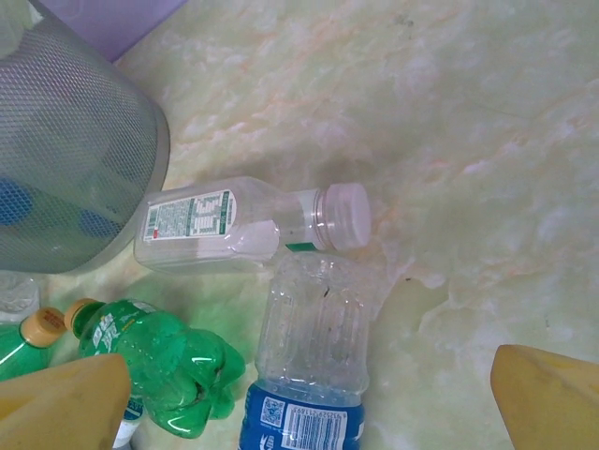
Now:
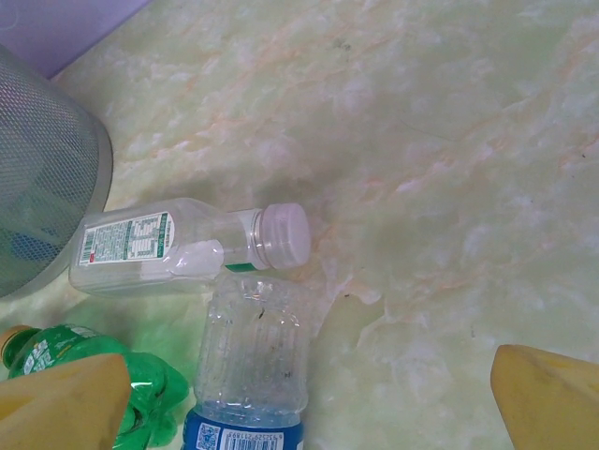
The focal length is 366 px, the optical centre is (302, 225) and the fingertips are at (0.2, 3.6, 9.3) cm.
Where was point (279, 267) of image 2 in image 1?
[340, 248]
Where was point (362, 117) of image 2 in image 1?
[426, 96]
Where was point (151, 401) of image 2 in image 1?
[210, 376]
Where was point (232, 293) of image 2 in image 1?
[296, 271]
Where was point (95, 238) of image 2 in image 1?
[159, 215]
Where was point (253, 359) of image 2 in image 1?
[317, 337]
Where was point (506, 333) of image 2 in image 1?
[586, 324]
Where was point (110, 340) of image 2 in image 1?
[169, 316]
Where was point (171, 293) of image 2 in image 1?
[228, 272]
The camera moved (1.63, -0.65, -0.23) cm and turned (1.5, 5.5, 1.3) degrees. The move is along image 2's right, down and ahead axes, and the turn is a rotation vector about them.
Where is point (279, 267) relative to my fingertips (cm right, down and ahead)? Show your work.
Match in image 1: (340, 248)
Lens distortion: small
Corrected for the turn = (340, 248) rotated by (-1.5, -5.5, -1.3) degrees = (305, 257)
Shift in x = 305 - 279 = 26 px
Pixels from centre = 305 - 302 = 3 px
Depth = (focal length * move right - pixels from centre * move ahead) / shift = (366 * 1.63 - 3 * (-0.23)) / 26 = (596.58 - (-0.69)) / 26 = 597.27 / 26 = 23.0 cm
Right of the camera = (x - centre x) * depth / focal length = (279 - 302) * 23.0 / 366 = -1.4 cm
Down from the camera = (y - centre y) * depth / focal length = (267 - 225) * 23.0 / 366 = 2.6 cm
Offset = (right, down, depth) - fingertips = (-1.4, 2.6, 23.0) - (0.2, 3.6, 9.3) = (-1.6, -1.0, 13.7) cm
Between the fingers? no
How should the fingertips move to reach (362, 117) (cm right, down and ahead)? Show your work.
Match in image 1: (426, 96)
Lens distortion: small
Corrected for the turn = (426, 96) rotated by (-1.5, -5.5, -1.3) degrees = (384, 108)
Shift in x = 384 - 362 = 22 px
Pixels from centre = 384 - 302 = 82 px
Depth = (focal length * move right - pixels from centre * move ahead) / shift = (366 * 1.63 - 82 * (-0.23)) / 22 = (596.58 - (-18.86)) / 22 = 615.44 / 22 = 28.0 cm
Right of the camera = (x - centre x) * depth / focal length = (362 - 302) * 28.0 / 366 = 4.6 cm
Down from the camera = (y - centre y) * depth / focal length = (117 - 225) * 28.0 / 366 = -8.3 cm
Offset = (right, down, depth) - fingertips = (4.6, -8.3, 28.0) - (0.2, 3.6, 9.3) = (4.4, -11.9, 18.7) cm
Between the fingers? no
